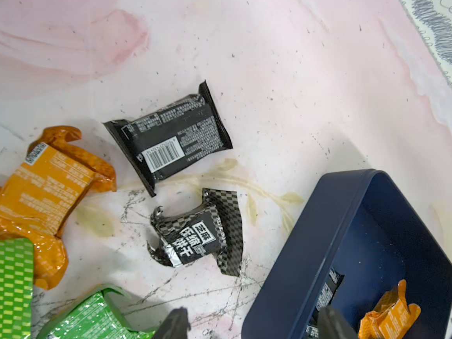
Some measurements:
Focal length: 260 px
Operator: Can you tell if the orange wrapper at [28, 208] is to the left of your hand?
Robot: yes
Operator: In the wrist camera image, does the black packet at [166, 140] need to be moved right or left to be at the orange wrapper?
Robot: left
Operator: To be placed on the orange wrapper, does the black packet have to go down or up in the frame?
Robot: down
